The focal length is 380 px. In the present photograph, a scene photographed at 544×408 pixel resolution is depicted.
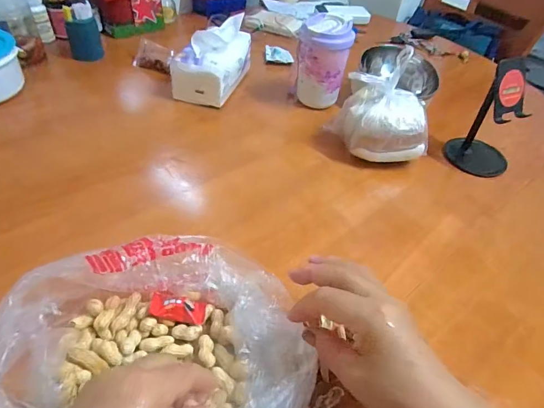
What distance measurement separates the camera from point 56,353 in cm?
31.7

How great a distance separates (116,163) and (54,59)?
0.399 m

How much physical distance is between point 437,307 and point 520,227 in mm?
202

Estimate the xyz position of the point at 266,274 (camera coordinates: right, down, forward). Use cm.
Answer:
(-0.5, 6.7, 36.2)

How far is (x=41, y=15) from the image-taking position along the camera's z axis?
0.802 meters

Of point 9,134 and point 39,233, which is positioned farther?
point 9,134

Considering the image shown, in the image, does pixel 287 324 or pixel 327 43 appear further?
pixel 327 43

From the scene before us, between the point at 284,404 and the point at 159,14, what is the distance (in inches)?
34.93

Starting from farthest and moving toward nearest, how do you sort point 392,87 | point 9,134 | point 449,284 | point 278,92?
1. point 278,92
2. point 9,134
3. point 392,87
4. point 449,284

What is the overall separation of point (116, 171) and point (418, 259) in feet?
1.406

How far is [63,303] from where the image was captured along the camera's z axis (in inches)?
13.49

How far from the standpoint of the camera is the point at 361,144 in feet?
1.800

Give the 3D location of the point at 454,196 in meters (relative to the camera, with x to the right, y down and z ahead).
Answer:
(0.261, -0.011, 0.531)

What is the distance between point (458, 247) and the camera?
1.553 ft

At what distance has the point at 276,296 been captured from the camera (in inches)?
13.75

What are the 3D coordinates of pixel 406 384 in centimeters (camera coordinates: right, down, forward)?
(8.7, 11.6, 24.3)

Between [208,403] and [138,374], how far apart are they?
87mm

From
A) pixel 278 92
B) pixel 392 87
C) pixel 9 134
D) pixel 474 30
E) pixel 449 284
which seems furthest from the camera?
pixel 474 30

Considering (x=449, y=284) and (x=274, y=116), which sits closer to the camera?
(x=449, y=284)

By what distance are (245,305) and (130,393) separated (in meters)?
0.133

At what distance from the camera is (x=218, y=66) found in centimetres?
62.7

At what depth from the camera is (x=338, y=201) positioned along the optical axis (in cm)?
51.6

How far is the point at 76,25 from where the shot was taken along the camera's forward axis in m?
0.722
